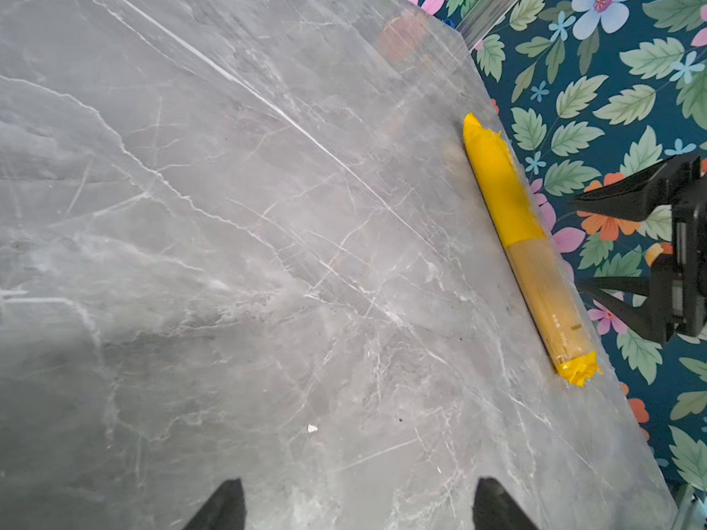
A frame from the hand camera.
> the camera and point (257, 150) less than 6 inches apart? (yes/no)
no
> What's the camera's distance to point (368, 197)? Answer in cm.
About 31.6 centimetres from the camera.
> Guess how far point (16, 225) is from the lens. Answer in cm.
Roughly 16.8 centimetres.
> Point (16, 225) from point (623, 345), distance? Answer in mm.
Somewhere around 658 millimetres.
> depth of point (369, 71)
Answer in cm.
Maybe 40.5 centimetres.
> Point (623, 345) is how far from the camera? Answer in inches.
20.6 inches, roughly.
